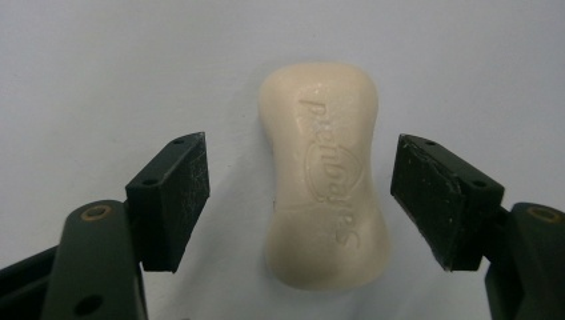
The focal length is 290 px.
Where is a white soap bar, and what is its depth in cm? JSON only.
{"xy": [327, 250], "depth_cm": 10.7}
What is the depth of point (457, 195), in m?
0.074
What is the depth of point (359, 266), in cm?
10.9
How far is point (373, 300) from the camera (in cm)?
13.7
